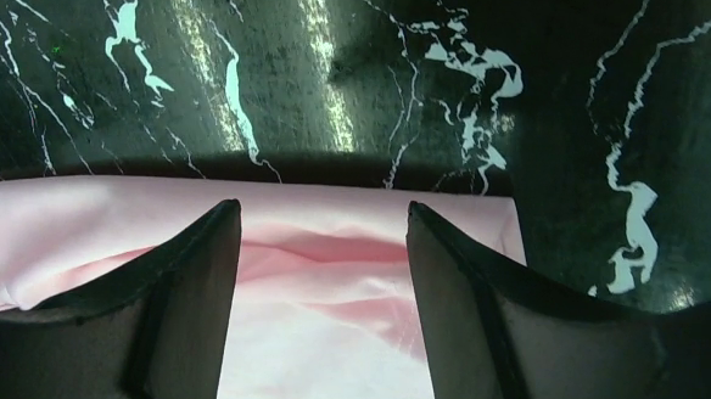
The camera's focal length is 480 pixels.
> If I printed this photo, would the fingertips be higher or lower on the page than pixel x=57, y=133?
lower
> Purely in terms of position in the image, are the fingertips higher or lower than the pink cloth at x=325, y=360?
higher
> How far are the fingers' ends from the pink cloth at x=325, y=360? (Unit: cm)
16.2
